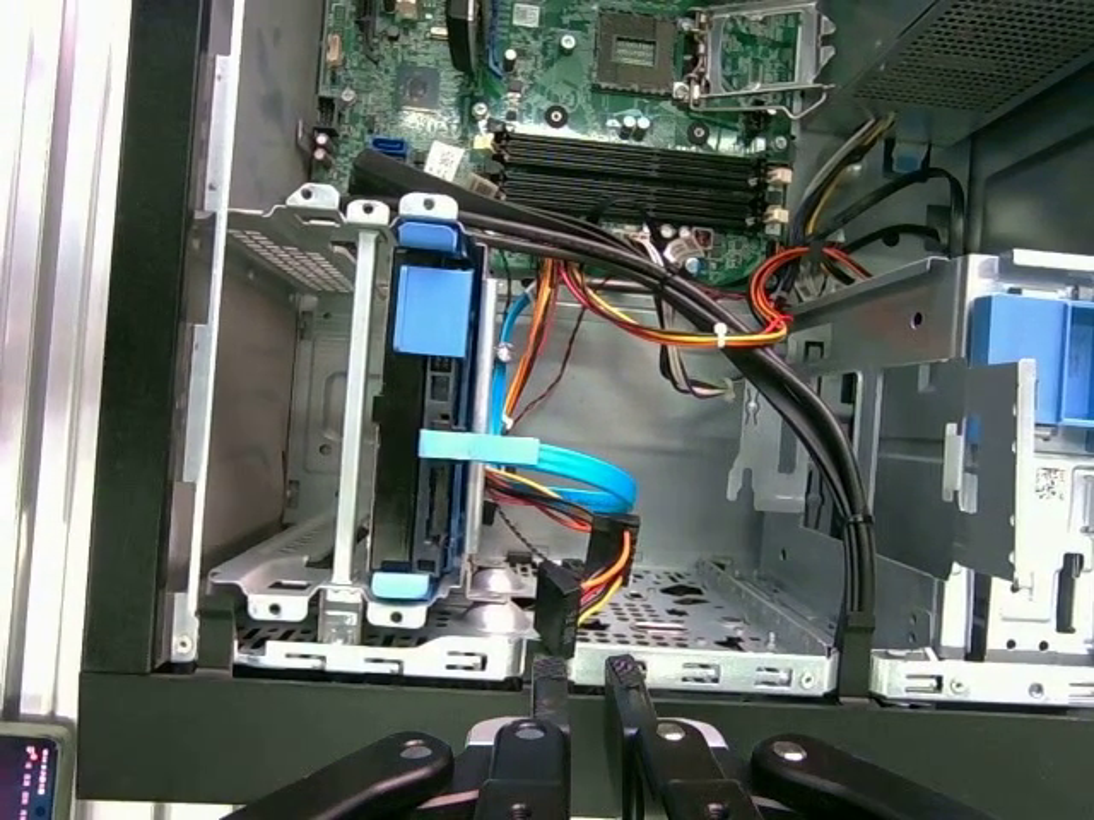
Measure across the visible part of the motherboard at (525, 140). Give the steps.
Real span ≈ 24.5 cm
Endpoints: (313, 137), (792, 144)
Apparent span = √((792 − 313)² + (144 − 137)²) = 479 px
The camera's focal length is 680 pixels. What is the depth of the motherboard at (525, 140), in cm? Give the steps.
Depth = focal length × real span / apparent span = 680 × 24.5 / 479 = 34.8 cm
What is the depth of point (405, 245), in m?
0.201
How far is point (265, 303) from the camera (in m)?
0.297
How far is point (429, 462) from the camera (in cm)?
20.7
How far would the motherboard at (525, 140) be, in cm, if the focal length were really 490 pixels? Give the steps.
Depth = focal length × real span / apparent span = 490 × 24.5 / 479 = 25.1 cm
